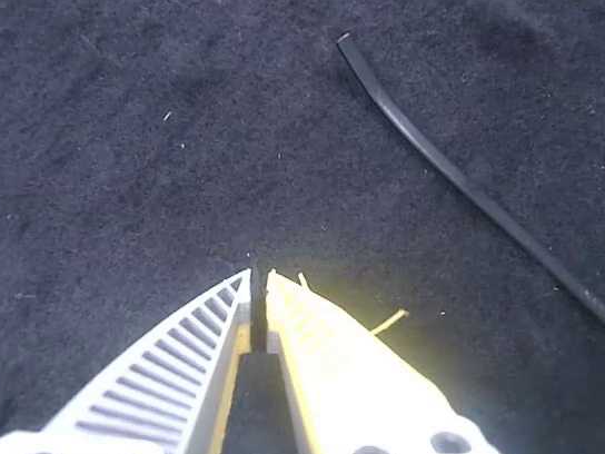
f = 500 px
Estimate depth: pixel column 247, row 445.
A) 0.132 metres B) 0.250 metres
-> A)
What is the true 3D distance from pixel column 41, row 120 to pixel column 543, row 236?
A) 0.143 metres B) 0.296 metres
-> A)
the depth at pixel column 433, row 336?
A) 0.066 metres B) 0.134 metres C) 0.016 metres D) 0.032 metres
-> B)
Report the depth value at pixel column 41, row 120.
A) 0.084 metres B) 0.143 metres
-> B)
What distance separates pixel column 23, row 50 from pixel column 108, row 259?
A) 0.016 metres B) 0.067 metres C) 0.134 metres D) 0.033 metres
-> B)
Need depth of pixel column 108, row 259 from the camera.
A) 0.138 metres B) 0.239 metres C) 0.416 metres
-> A)
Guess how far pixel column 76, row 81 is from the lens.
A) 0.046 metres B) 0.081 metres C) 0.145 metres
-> C)
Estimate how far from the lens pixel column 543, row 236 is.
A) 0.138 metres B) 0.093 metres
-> A)
